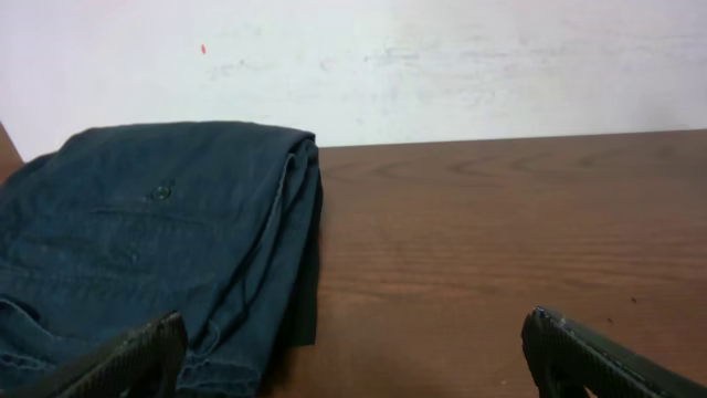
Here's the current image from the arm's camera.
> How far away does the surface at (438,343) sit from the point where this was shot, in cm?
27.9
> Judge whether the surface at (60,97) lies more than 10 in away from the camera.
Yes
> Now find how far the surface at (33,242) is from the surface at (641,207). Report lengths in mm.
608
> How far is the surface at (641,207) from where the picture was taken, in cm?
43.1
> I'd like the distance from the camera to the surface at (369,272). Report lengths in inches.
13.8
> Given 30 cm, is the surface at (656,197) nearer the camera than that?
No
